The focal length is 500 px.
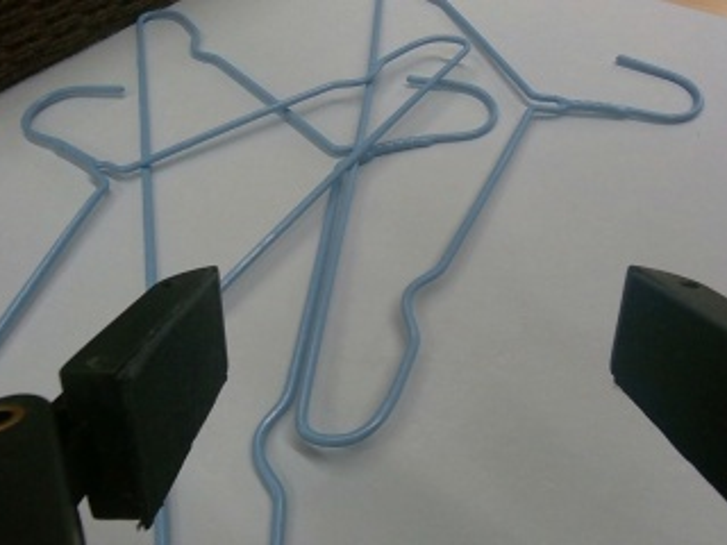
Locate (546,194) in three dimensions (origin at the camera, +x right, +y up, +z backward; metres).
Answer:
(0.091, 0.039, -0.245)

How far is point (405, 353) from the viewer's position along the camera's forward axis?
0.655 feet

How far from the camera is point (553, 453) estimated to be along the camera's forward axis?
0.173 m

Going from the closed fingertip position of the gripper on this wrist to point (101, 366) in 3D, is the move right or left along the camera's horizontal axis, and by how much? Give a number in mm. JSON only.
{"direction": "left", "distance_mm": 45}

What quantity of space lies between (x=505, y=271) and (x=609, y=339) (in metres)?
0.051

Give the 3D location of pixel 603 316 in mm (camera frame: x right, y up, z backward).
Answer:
(100, -18, -203)

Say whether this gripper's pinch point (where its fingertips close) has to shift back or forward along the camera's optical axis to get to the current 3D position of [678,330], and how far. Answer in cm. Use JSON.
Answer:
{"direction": "back", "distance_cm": 3.3}

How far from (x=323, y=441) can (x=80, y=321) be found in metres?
0.123

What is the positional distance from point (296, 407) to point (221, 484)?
3.7 cm

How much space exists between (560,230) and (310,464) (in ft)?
0.500

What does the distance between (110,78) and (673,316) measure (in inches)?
13.77

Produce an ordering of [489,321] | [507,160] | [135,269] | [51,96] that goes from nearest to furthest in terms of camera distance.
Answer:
[489,321] → [135,269] → [507,160] → [51,96]

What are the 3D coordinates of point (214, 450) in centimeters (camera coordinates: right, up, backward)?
(-5.4, -6.5, -18.1)

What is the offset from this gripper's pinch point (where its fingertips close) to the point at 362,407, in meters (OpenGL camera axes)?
(-0.011, -0.045, -0.075)

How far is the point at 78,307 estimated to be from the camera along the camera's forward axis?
221 millimetres

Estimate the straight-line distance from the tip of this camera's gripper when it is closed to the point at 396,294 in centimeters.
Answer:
10.4

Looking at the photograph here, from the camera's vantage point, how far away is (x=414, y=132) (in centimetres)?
27.6

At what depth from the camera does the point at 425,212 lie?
0.794ft

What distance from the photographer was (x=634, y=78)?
296 mm

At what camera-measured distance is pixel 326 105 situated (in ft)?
0.967

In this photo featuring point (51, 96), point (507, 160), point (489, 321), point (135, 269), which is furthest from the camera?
point (51, 96)

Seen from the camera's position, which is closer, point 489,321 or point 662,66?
point 489,321

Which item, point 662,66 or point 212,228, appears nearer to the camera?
point 212,228

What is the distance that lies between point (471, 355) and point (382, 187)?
0.101 meters

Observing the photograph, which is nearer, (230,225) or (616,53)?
(230,225)

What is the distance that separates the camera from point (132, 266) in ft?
0.762

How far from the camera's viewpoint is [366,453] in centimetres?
17.7
